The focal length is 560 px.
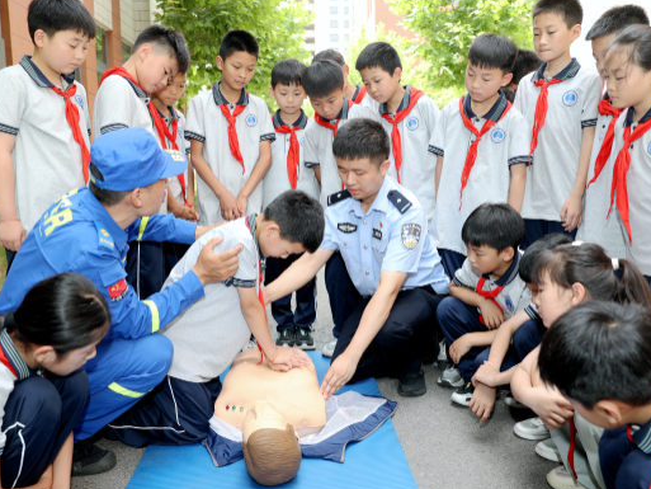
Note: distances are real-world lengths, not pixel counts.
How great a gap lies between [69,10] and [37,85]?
1.22 feet

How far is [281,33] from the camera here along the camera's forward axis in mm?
11106

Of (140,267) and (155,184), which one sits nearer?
(155,184)

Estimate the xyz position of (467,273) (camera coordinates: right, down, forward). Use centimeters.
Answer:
(72, 15, 282)

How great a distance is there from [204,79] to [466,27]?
553 cm

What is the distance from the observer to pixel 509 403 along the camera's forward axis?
259 centimetres

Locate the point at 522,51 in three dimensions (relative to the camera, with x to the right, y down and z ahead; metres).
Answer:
(1.49, -1.46, 4.24)

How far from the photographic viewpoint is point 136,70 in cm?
314

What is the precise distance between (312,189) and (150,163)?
1945 mm

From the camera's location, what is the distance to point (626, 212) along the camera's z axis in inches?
99.3

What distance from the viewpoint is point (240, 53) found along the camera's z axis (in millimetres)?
3666

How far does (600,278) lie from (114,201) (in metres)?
1.78

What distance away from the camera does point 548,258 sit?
199 cm

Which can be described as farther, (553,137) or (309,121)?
(309,121)

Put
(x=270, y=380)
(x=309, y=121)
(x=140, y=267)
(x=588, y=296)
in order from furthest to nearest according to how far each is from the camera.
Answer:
(x=309, y=121) → (x=140, y=267) → (x=270, y=380) → (x=588, y=296)

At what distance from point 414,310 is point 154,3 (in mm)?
12221

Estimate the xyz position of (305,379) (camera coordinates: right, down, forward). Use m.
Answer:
(-0.09, 0.58, 2.42)

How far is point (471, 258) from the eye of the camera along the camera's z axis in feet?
8.64

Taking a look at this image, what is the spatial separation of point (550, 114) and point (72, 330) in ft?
8.82

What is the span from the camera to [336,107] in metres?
3.64

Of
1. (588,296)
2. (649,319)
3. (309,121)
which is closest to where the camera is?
(649,319)

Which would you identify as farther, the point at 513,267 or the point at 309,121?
the point at 309,121

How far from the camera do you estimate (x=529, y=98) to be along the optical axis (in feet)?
10.8
